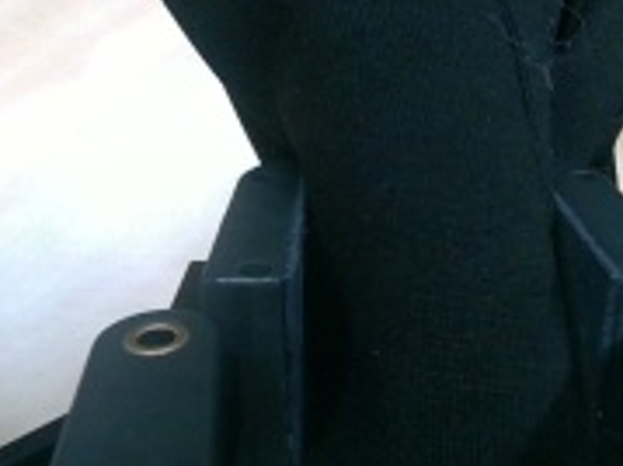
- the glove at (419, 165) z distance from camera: 9.3 centimeters
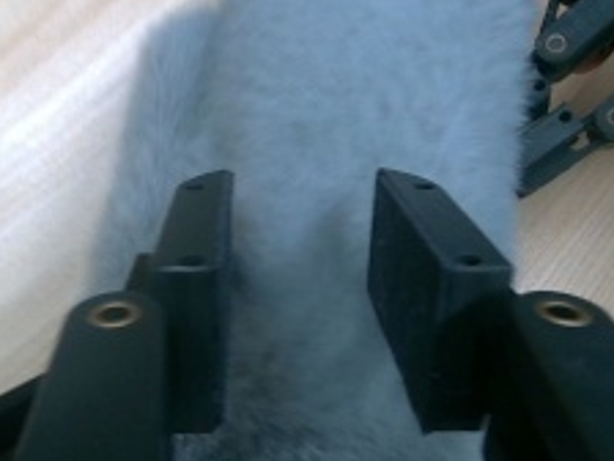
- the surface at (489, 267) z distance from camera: 7.8 centimeters
